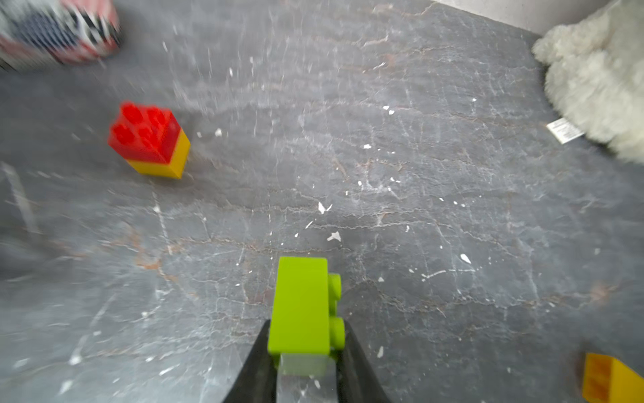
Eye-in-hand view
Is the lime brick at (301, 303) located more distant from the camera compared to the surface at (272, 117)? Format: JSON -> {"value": false}
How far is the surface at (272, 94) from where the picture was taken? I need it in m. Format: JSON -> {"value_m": 0.217}
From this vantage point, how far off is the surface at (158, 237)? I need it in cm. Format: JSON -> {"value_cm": 16.0}
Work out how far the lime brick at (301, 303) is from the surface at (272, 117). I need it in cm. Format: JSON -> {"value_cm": 17.1}
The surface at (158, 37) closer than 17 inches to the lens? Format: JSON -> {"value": true}
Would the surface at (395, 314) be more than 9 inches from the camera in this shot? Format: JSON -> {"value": false}
